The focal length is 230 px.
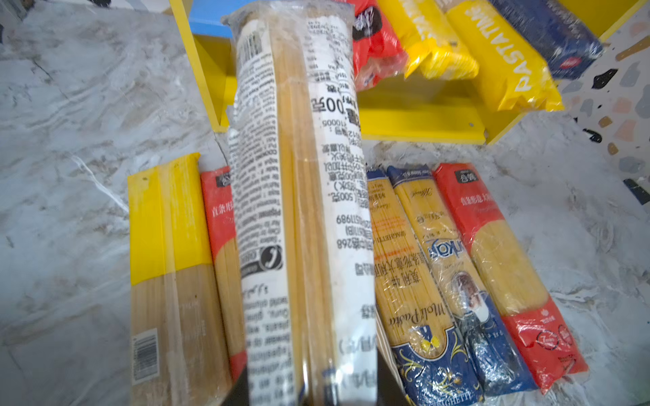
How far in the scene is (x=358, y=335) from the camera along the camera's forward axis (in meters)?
0.064

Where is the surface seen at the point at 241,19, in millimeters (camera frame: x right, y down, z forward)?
(-40, -92, 115)

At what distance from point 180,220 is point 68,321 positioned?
0.452 feet

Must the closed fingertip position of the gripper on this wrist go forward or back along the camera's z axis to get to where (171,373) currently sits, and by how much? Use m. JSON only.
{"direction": "forward", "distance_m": 0.108}

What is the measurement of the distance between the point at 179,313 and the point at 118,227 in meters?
0.143

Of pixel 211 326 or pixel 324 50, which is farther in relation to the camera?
pixel 211 326

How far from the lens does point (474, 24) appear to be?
26.4cm

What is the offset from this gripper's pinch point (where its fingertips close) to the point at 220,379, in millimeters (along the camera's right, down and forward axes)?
(-91, 91, 116)

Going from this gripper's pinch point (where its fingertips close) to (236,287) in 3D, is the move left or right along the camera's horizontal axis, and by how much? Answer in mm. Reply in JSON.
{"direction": "left", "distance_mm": 89}

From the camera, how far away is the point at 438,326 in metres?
0.252

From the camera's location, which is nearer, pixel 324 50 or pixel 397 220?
pixel 324 50

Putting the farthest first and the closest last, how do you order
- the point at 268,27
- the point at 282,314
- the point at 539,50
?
the point at 539,50
the point at 268,27
the point at 282,314

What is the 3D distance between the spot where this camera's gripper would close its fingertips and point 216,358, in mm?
172

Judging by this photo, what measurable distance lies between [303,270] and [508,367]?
300mm

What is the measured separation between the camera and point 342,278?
0.068 m

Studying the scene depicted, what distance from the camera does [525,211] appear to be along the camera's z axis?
0.387m

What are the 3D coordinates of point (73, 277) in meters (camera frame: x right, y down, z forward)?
(-0.269, 0.063, 0.247)

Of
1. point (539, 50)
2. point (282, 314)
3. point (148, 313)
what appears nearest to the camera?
point (282, 314)

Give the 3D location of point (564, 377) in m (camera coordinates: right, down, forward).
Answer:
(0.302, 0.188, 0.281)

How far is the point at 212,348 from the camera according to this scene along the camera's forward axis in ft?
0.711

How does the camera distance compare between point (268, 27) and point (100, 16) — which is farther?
point (100, 16)

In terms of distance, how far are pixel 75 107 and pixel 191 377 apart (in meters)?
0.402

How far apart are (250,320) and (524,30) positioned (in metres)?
0.432

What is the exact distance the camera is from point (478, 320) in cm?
26.1

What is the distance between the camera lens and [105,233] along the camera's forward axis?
0.889 ft

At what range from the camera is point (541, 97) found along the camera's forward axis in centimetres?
23.5

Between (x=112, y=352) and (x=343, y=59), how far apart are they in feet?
1.037
